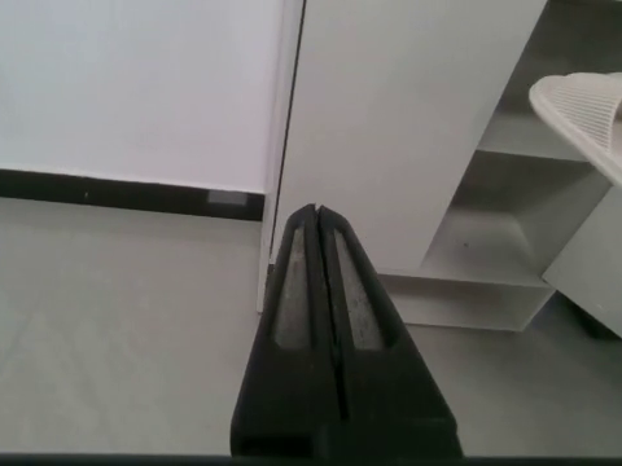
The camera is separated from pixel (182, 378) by 22.9 inches.
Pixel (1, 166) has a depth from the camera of 28.6 inches.
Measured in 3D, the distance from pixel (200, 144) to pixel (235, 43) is 7.2 inches.
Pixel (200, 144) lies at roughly 28.9 inches from the camera.
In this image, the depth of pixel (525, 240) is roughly 28.5 inches.
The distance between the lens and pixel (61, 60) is 24.8 inches.
